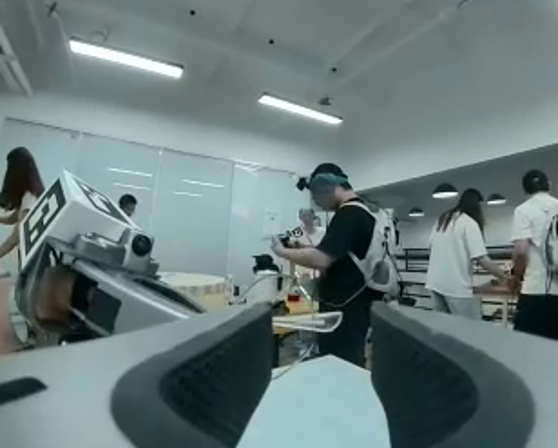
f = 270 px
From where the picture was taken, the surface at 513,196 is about 433.9 cm away.
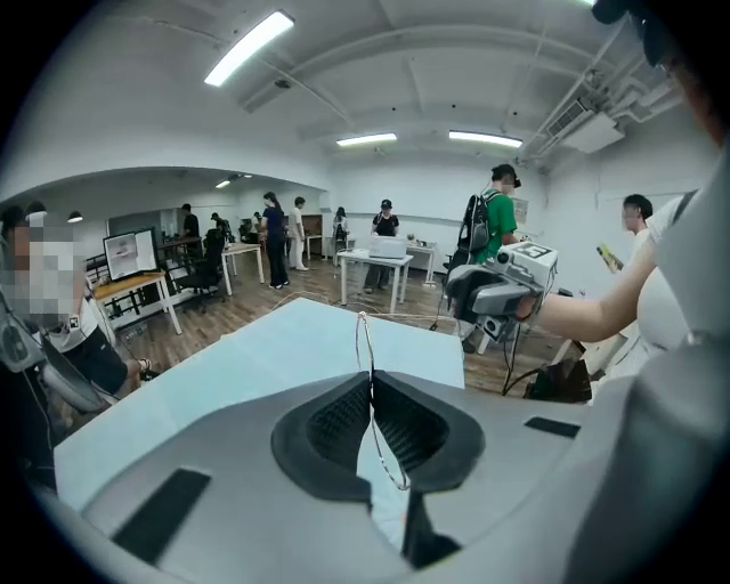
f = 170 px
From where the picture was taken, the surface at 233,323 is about 172.7 cm away.
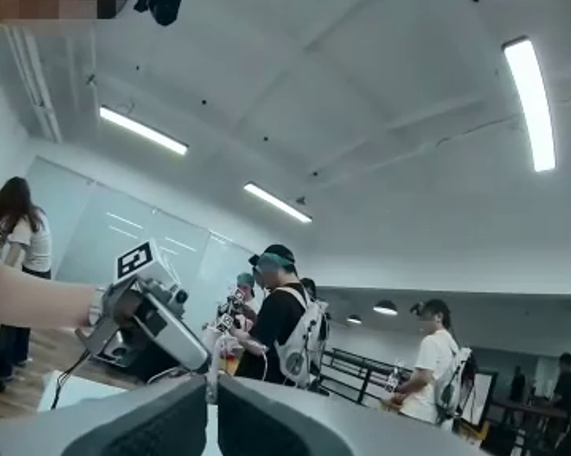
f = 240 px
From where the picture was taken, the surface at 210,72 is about 276.0 cm away.
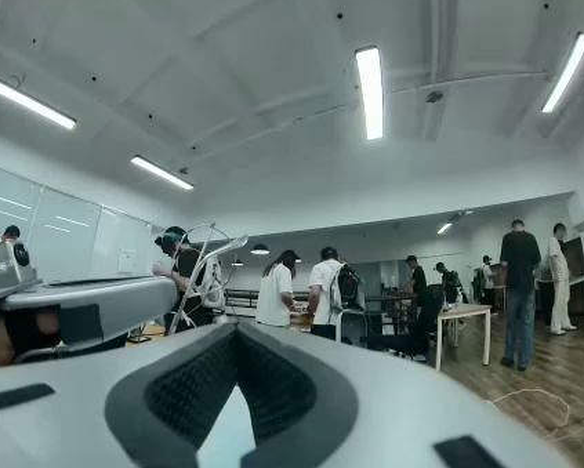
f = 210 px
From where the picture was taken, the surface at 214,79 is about 229.8 cm away.
